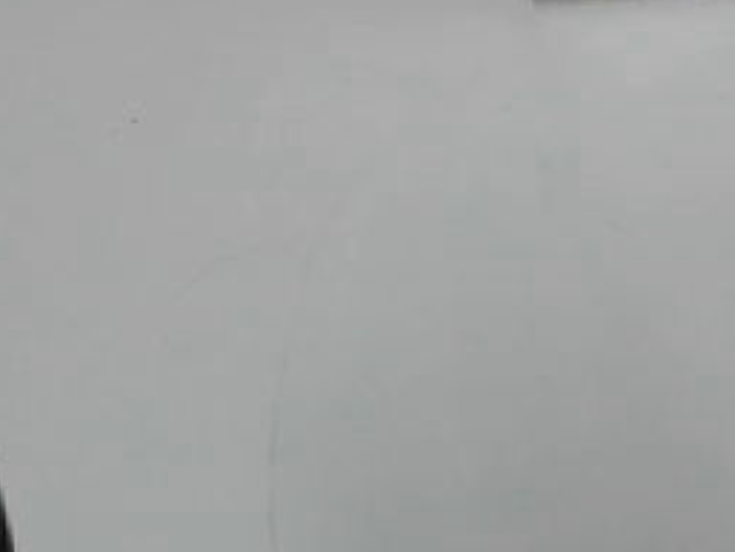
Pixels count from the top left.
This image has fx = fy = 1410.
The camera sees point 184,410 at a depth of 43.4 cm.
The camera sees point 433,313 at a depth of 44.5 cm.
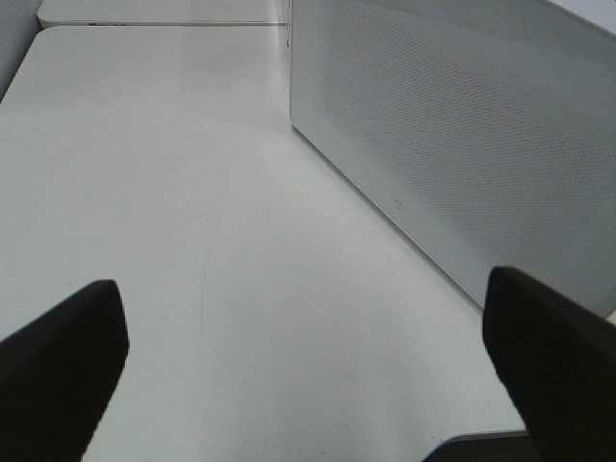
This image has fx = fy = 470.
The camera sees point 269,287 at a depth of 41.6 cm.
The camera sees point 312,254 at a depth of 44.0 cm.
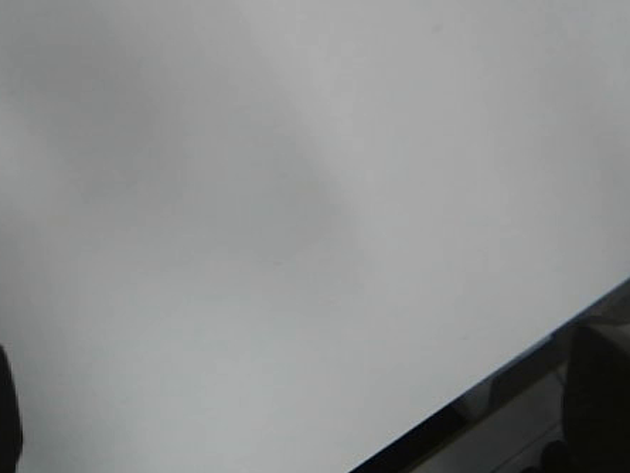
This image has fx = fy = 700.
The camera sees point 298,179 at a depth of 28.9 cm.
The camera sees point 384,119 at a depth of 30.1 cm.
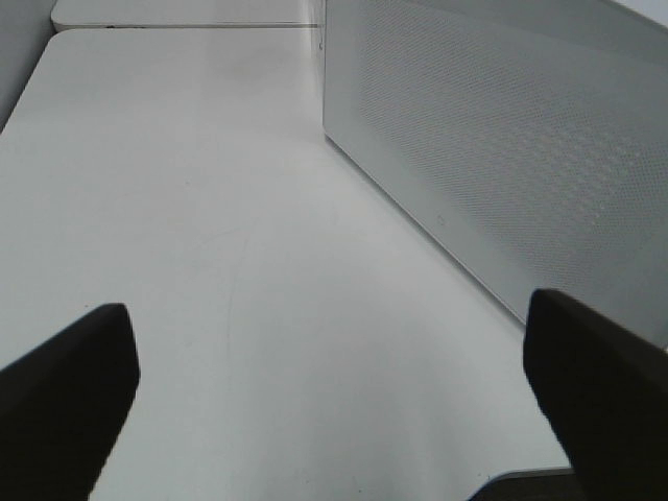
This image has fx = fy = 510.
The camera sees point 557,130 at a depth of 29.7 cm.
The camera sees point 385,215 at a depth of 48.5 cm.
